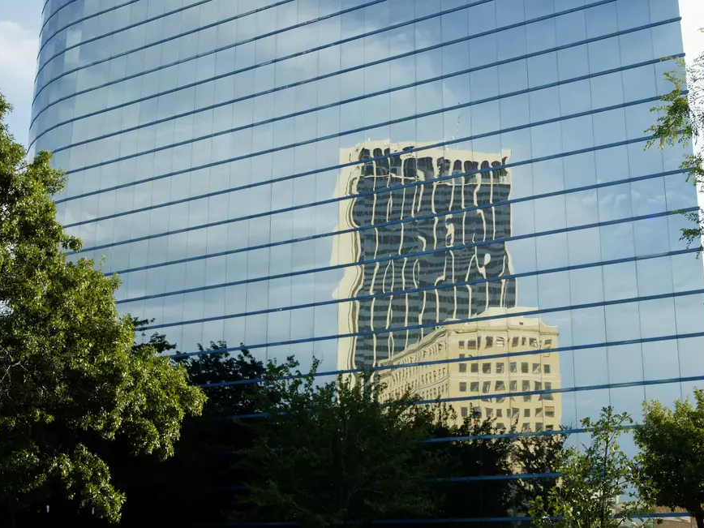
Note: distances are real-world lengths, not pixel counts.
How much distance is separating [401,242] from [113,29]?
2860cm

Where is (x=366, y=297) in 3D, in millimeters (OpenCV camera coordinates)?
(714, 1666, 43494)

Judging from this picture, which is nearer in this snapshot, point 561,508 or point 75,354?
point 561,508

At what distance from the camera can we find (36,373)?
2089cm

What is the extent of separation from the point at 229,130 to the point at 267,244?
26.8 feet

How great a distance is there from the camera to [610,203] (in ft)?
126

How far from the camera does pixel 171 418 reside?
24950mm

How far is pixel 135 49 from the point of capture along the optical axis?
5751 cm

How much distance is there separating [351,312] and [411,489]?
41.0ft

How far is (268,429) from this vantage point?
3893cm

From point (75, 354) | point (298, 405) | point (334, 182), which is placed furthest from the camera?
point (334, 182)

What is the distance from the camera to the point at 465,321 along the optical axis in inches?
1580

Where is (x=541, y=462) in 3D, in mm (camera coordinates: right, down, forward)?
(8026, 8420, 36630)

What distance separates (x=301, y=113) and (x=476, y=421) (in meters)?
20.4

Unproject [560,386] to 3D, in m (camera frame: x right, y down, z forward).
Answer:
(9.02, 5.29, 37.30)

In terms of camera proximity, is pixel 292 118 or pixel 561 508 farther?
pixel 292 118

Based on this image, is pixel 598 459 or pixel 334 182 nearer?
pixel 598 459

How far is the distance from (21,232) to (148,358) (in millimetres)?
5628

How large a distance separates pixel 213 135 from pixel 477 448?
2524 cm

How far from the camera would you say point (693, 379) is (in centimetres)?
3483

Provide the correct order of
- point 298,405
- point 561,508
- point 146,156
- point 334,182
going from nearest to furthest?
point 561,508 < point 298,405 < point 334,182 < point 146,156

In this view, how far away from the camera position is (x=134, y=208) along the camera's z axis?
54.4 metres

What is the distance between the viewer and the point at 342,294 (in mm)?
44330
